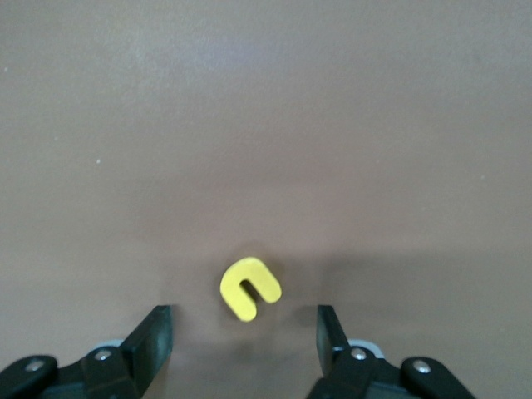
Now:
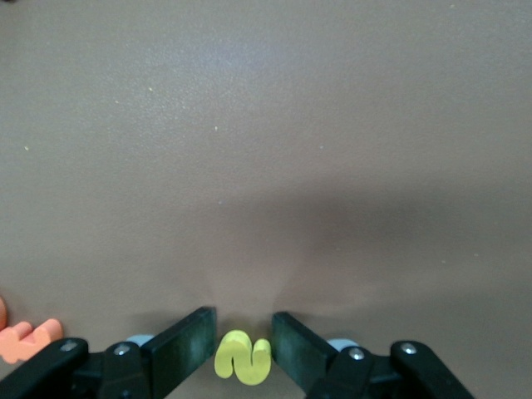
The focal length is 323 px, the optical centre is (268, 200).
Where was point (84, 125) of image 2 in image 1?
out of view
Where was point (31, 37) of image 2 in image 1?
out of view
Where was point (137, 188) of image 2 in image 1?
out of view
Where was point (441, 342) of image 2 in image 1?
out of view
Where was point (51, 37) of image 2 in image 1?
out of view
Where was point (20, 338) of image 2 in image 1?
out of view
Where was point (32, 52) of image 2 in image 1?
out of view
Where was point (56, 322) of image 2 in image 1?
out of view
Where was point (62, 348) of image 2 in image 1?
on the gripper
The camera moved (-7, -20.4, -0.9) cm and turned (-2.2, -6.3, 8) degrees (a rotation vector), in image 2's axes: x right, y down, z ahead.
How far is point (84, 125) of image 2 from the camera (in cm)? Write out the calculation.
In image 1: out of view, so can't triangulate
Depth by eye ~ 13.9 cm
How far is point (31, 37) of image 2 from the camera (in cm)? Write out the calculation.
In image 1: out of view, so can't triangulate
Depth by eye ~ 13.6 cm
